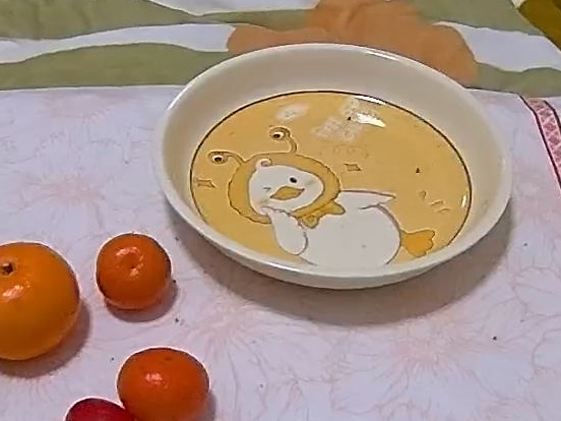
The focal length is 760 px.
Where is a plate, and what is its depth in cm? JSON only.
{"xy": [481, 202], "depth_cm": 40.6}
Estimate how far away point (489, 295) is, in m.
0.387
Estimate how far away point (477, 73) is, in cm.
80.7
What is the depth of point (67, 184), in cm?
44.2
